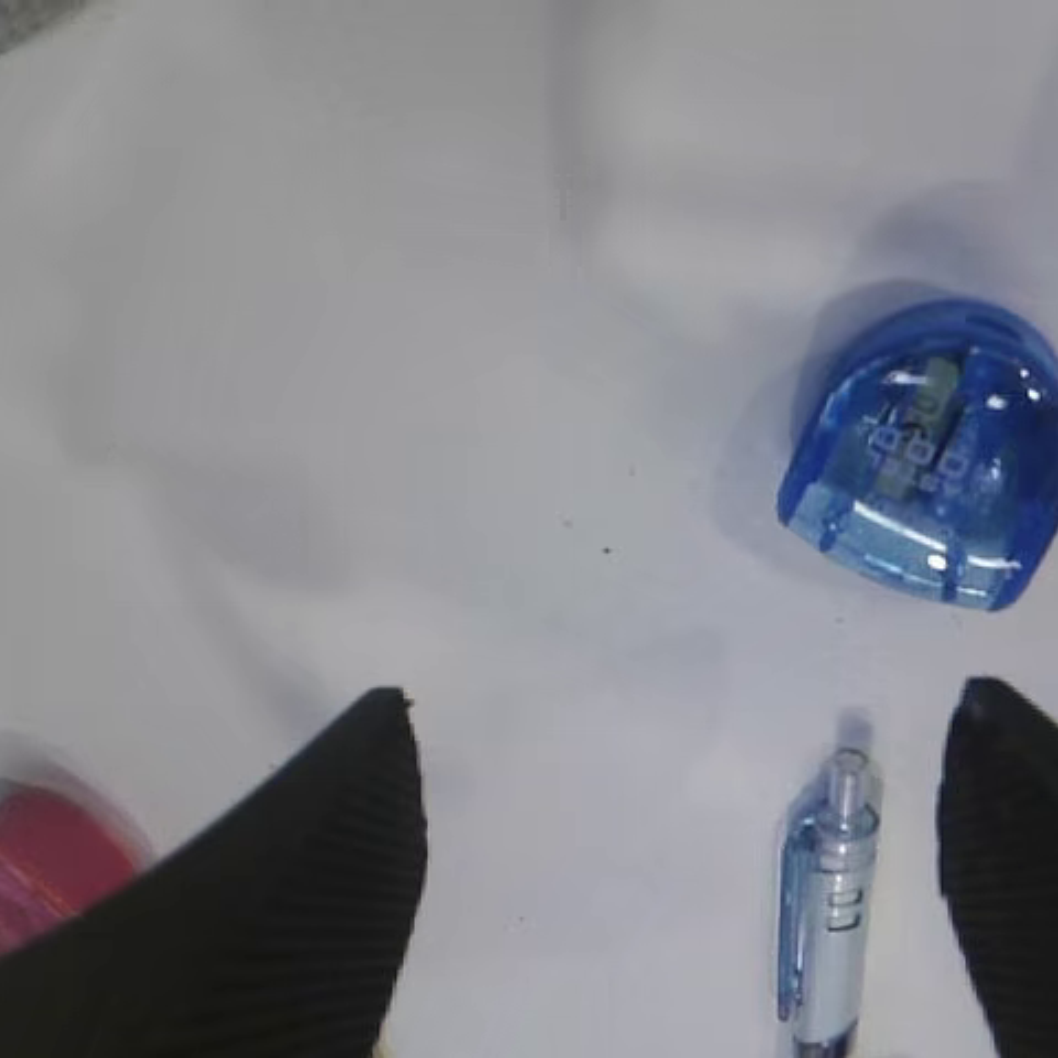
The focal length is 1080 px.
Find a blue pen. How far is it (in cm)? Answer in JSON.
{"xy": [823, 922], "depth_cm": 18.7}
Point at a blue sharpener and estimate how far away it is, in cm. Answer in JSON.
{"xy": [933, 474], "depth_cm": 14.3}
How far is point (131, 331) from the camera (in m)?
0.188
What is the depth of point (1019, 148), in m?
0.143
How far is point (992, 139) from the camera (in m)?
0.143
